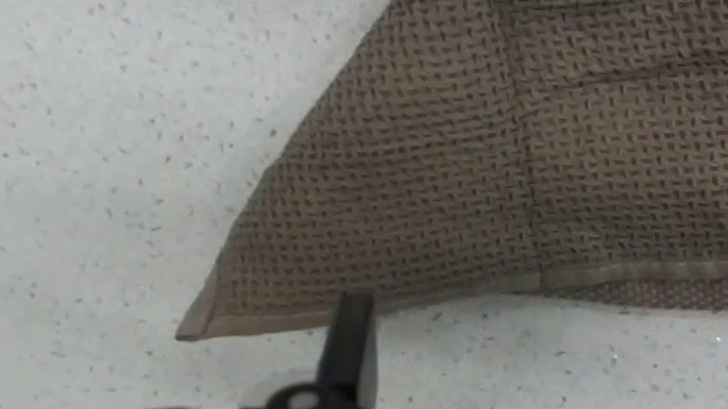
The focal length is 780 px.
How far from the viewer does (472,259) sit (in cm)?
26.1

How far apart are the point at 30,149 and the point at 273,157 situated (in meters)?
0.099

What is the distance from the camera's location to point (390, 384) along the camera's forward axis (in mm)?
310

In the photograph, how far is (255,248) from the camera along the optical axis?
26.7 cm

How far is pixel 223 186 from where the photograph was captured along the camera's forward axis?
300 mm

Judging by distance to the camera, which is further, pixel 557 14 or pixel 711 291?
pixel 711 291

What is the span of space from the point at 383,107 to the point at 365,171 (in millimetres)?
22

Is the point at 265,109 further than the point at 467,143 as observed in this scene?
Yes

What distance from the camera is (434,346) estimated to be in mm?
299

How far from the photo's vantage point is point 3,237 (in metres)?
0.334

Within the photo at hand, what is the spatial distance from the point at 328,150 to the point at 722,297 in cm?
14.4

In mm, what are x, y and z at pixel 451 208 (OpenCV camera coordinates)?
(29, 1, 258)

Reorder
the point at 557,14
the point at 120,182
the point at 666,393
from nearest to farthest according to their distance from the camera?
the point at 557,14
the point at 666,393
the point at 120,182

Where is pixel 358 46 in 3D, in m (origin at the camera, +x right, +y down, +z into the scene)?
(-0.001, -0.051, 0.251)

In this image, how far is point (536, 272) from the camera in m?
0.265

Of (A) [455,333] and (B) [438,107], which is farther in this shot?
(A) [455,333]

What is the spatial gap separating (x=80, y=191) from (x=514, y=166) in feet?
0.567

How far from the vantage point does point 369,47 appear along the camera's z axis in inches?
9.67

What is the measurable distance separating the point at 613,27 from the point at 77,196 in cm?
21.3

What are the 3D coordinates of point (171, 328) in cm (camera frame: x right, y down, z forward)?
(-7.9, 5.2, 32.7)

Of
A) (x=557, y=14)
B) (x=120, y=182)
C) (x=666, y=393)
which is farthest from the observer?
(x=120, y=182)

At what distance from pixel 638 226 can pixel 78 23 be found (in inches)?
8.30

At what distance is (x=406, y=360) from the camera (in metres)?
0.305
